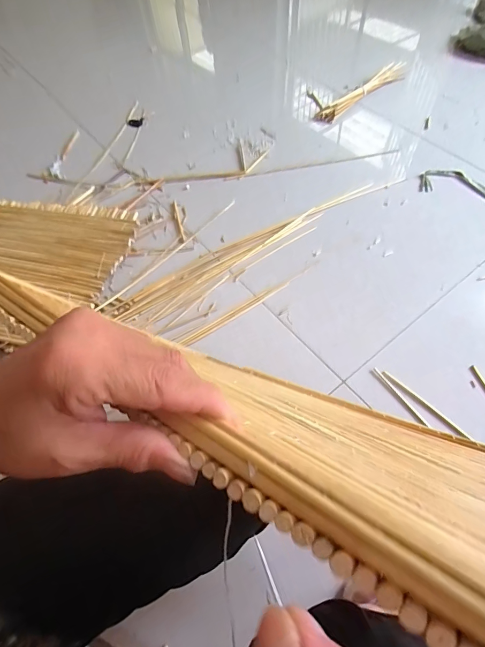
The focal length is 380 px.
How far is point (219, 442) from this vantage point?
0.593ft

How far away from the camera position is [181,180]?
109.3cm

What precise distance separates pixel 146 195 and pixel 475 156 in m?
0.964

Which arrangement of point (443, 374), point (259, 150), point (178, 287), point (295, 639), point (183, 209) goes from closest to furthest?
point (295, 639) → point (443, 374) → point (178, 287) → point (183, 209) → point (259, 150)

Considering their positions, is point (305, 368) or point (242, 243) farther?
point (242, 243)

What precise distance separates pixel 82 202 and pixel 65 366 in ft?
3.314

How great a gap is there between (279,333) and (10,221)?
76.9 centimetres

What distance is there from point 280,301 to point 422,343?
31.7 cm

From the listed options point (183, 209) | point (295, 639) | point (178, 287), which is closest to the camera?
point (295, 639)

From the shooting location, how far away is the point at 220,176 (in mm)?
1101

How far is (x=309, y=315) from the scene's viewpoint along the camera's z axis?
850 millimetres

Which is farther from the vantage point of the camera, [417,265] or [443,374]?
[417,265]

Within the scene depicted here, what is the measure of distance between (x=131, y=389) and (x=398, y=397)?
68.1 centimetres

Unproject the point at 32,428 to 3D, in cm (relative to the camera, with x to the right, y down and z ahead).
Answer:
(-9.3, 4.6, 16.7)

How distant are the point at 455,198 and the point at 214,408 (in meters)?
1.081

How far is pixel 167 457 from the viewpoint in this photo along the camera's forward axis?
0.181m

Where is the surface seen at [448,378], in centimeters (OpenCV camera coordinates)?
(41.5, 11.2, 75.8)

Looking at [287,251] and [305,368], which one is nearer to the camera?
[305,368]

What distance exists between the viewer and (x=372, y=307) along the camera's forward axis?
84.5cm

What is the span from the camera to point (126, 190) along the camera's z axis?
1.059 meters

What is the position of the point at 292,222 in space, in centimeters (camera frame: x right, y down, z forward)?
(12.9, -26.4, 98.4)

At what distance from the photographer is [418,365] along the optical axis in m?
0.776

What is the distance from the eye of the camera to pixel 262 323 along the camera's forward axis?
0.849 metres
